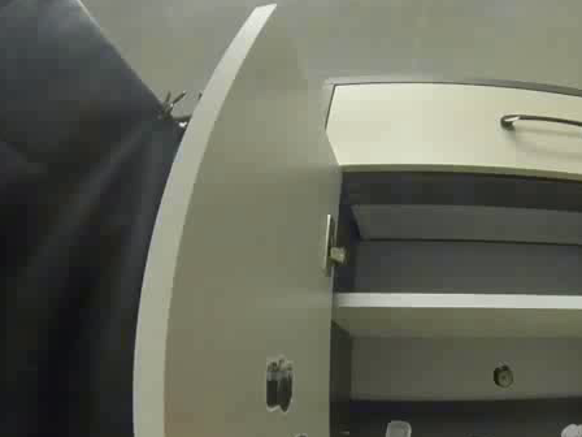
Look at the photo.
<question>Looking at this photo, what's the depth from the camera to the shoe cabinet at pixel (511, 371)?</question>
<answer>Roughly 0.485 m.</answer>
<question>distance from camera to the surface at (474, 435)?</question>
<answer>Roughly 0.465 m.</answer>
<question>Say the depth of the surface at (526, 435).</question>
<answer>Roughly 0.440 m.</answer>
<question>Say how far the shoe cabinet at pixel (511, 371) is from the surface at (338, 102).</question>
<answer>Roughly 0.476 m.</answer>
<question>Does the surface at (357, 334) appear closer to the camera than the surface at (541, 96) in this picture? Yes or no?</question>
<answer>No.</answer>
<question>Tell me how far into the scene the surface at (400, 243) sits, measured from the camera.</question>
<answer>Roughly 0.627 m.</answer>
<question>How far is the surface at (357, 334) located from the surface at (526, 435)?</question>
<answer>Roughly 0.303 m.</answer>
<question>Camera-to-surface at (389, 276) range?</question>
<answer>Roughly 0.609 m.</answer>
